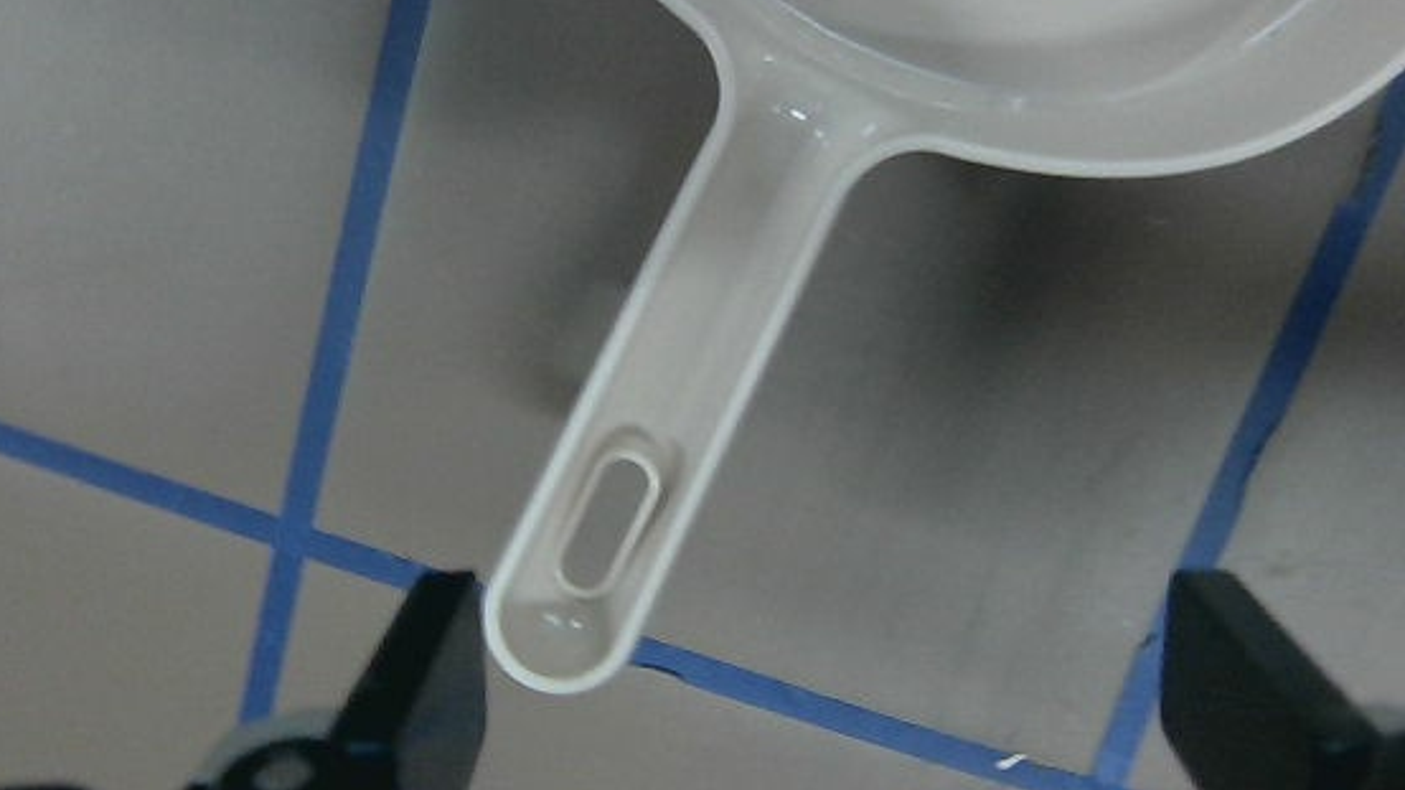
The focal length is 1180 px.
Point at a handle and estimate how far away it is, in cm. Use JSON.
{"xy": [730, 250], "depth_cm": 28.0}
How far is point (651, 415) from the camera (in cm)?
28.8
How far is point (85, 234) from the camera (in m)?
0.320
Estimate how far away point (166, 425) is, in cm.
32.7
